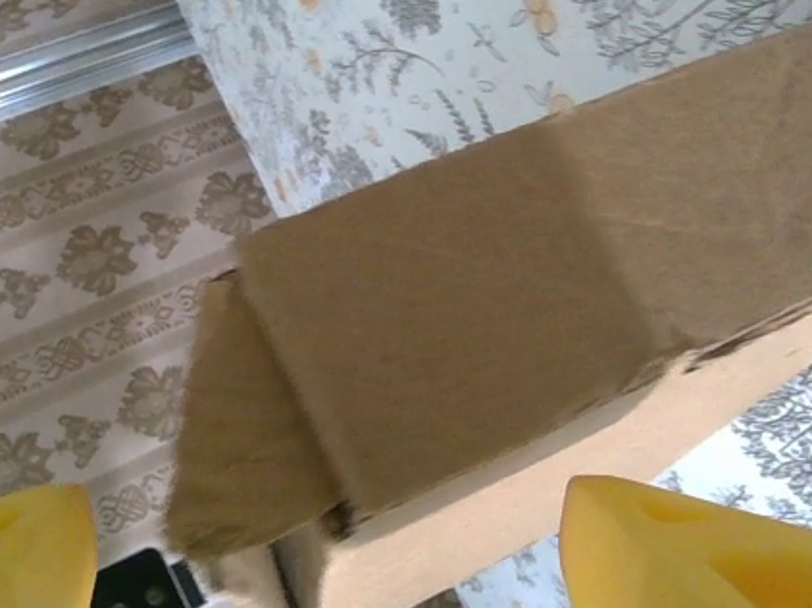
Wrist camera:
[request] Can you tell me how I should move the hand, sideways, vertically and forward or back, to get to the box near (562,253)? Use a full sentence.
[reply] The gripper-frame move from the fingertips to the box near (562,253) is 3.1 cm right, 2.7 cm up and 1.8 cm forward.
